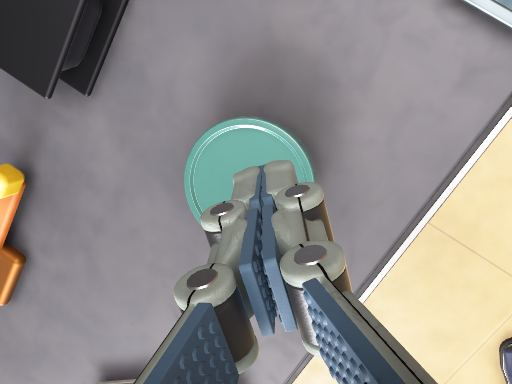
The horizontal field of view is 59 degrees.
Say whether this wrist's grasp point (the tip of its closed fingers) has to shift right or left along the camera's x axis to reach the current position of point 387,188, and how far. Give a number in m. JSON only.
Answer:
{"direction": "right", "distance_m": 0.085}

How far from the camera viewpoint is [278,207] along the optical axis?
0.144 m

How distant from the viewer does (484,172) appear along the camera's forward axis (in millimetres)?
1011

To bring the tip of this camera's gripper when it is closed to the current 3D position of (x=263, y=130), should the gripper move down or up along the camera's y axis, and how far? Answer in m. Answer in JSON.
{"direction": "up", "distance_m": 0.046}

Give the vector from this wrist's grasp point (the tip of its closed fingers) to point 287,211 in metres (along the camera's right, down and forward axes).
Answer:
(0.005, -0.001, -0.032)

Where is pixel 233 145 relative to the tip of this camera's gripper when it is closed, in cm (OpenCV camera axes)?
(-2.0, -3.8, 12.7)

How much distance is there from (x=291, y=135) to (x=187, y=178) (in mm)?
79

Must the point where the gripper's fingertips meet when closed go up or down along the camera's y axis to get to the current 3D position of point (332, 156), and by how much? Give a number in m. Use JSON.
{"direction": "up", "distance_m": 0.032}

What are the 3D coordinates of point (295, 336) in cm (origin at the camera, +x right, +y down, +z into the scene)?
(3.1, 11.5, 35.6)

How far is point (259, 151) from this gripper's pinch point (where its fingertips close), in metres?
0.128

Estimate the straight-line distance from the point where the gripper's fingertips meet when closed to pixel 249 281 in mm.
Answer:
56

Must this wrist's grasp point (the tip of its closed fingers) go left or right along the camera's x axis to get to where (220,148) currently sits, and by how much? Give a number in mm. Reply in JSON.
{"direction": "left", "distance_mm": 29}

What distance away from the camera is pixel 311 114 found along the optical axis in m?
0.310

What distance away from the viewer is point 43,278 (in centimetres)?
41.4

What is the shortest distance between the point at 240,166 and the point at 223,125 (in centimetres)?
2.9

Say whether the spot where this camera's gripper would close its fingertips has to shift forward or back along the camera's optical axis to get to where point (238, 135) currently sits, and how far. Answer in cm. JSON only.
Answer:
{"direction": "forward", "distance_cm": 12.5}

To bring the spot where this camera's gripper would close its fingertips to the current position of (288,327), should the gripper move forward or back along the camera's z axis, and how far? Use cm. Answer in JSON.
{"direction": "back", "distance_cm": 4.8}

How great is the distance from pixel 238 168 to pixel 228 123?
31 mm

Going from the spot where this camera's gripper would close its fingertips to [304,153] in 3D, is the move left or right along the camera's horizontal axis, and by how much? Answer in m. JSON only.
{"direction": "right", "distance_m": 0.026}

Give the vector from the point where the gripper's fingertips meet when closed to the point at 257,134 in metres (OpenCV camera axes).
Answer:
(-0.004, -0.044, 0.121)
